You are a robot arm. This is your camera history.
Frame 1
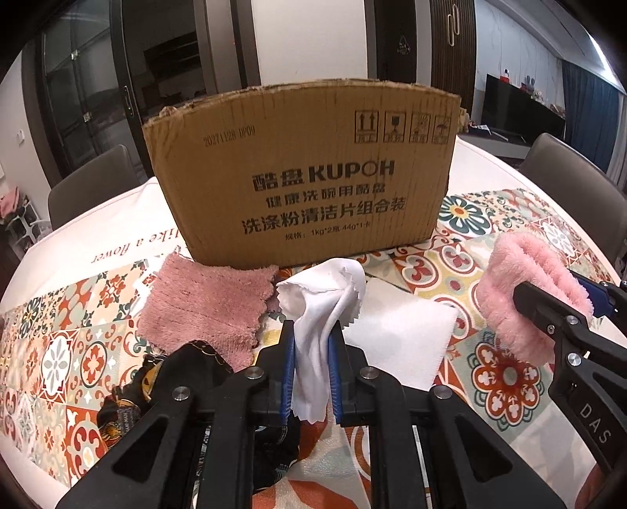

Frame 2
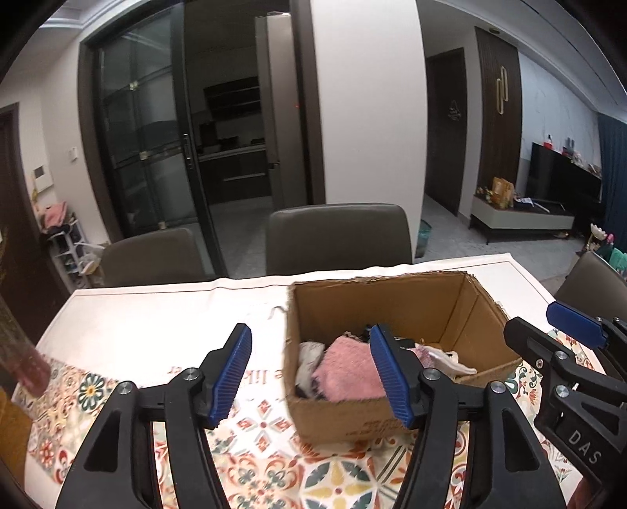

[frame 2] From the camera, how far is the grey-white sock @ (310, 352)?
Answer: It's roughly 248 millimetres from the lens.
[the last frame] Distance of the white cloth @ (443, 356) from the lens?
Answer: 208 millimetres.
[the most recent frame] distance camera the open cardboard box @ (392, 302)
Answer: 289 millimetres.
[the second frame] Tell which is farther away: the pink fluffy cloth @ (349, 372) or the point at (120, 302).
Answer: That would be the point at (120, 302).
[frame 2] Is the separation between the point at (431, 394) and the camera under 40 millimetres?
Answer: no
